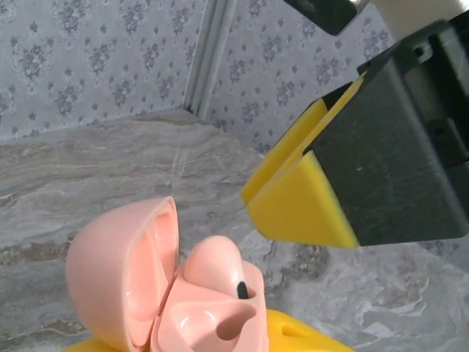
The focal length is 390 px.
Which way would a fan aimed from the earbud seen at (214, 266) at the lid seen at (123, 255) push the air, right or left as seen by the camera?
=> left
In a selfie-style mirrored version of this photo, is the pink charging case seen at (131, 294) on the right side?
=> yes
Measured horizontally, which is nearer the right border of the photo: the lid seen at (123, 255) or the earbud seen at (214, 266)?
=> the earbud
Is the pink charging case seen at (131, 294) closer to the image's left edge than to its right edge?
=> yes
